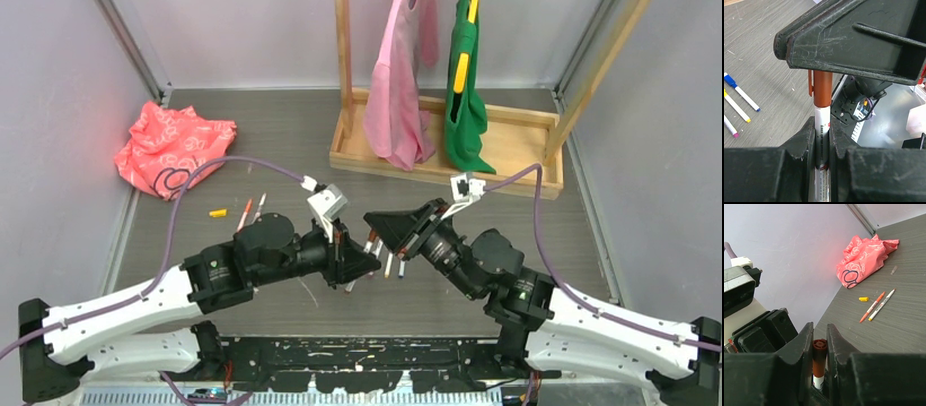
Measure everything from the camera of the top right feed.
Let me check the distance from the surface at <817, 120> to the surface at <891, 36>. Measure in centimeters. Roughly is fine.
approx 7 centimeters
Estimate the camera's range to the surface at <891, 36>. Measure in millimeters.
Approximately 89 millimeters.
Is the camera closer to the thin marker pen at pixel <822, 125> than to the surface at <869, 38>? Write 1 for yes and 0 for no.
0
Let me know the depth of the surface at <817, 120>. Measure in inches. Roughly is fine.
Somewhere near 4 inches.
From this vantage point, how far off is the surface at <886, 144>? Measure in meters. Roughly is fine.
That's 0.53 meters.
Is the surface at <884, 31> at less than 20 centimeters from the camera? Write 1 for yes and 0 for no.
1
